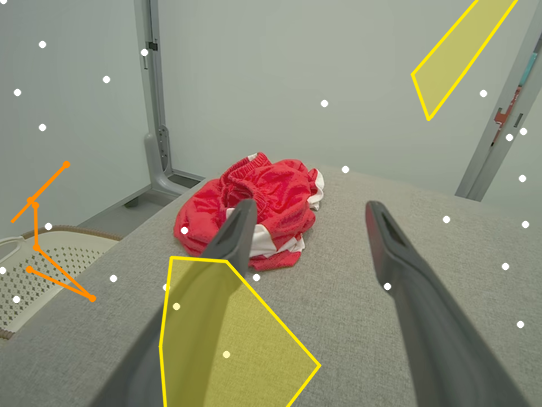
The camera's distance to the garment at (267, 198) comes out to 29.6 centimetres.
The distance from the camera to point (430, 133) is 68.8 centimetres.
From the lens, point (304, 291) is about 26.0 centimetres away.
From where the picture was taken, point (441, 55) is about 60.4 centimetres away.
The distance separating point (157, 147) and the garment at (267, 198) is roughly 72.7 centimetres.
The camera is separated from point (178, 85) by 91.3 centimetres.
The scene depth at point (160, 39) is 86.3 centimetres.
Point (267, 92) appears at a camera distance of 81.1 centimetres.
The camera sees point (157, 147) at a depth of 90.9 centimetres.
